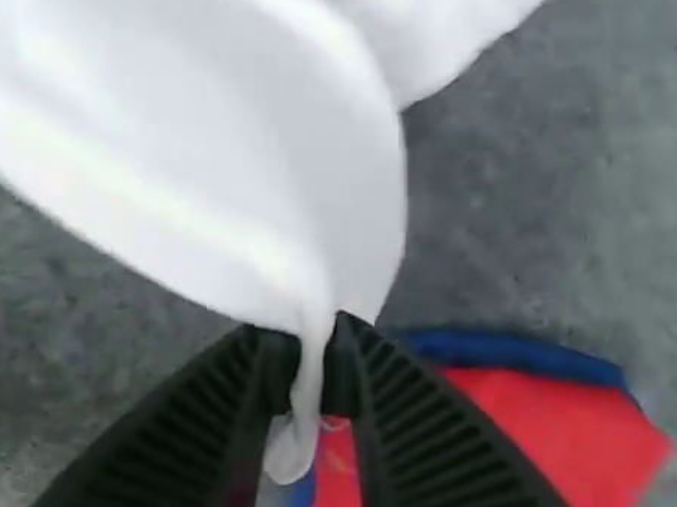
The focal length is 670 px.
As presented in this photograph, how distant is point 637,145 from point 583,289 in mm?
78

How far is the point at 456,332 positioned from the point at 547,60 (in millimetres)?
135

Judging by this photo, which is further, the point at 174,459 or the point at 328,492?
the point at 328,492

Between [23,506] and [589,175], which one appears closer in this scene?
[23,506]

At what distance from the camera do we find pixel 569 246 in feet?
1.11

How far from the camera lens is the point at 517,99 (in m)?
0.31

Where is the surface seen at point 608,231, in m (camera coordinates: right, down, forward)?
(0.140, -0.012, 0.345)

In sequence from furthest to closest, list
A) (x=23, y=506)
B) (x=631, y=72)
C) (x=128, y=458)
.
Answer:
(x=631, y=72) > (x=23, y=506) > (x=128, y=458)

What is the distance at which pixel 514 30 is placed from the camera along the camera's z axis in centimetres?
29.7

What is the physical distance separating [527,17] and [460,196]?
0.283 feet

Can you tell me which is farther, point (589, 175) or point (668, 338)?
point (668, 338)

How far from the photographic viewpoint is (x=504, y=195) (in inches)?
12.56

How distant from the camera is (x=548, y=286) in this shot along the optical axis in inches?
13.47

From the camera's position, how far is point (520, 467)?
0.09 metres

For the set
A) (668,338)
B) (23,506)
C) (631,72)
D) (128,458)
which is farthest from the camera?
(668,338)

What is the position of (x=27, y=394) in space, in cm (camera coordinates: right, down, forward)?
(-12.2, 5.5, 27.4)

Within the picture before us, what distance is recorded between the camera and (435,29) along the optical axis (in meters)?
0.28

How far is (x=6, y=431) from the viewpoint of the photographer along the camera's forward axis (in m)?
0.28

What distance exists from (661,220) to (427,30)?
17.1 centimetres

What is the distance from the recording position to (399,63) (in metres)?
0.28

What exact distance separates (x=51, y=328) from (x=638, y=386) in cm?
30.5

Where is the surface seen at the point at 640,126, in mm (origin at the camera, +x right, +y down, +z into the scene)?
(152, -64, 333)

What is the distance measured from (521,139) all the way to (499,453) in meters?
0.24
